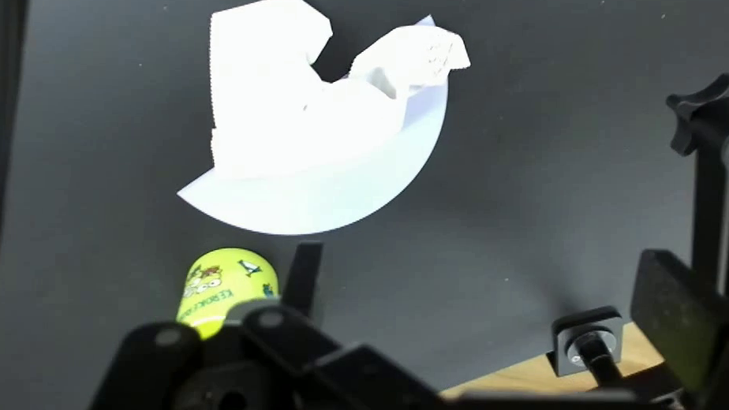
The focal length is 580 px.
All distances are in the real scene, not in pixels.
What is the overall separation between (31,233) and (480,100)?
0.407 metres

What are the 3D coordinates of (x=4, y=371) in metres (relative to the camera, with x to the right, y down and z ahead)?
(-0.362, 0.168, 0.589)

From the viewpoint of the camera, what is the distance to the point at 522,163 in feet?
1.743

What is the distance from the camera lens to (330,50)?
45.6 centimetres

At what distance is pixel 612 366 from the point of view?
2.011 feet

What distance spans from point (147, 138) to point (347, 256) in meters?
0.211

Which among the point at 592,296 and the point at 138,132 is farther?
the point at 592,296

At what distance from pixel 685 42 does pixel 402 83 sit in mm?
245

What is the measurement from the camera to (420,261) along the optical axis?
1.890 ft

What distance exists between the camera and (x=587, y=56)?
48.3 centimetres

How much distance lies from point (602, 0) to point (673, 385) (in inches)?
11.69

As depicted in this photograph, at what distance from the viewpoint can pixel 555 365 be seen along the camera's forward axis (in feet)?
2.211

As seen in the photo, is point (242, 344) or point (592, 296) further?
point (592, 296)

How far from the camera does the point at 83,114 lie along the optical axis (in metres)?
0.462

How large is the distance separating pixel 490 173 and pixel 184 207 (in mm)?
278

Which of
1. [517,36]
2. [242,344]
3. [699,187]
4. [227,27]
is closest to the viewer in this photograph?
[242,344]

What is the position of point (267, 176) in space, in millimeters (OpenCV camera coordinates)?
(-84, -25, 507)

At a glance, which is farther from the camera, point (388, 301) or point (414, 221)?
point (388, 301)

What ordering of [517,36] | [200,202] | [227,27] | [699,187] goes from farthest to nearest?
[200,202]
[517,36]
[227,27]
[699,187]

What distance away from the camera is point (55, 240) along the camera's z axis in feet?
1.697

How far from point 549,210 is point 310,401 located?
505 millimetres

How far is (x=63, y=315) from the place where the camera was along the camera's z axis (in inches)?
22.09

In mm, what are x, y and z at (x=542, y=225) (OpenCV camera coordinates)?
(176, 20, 571)
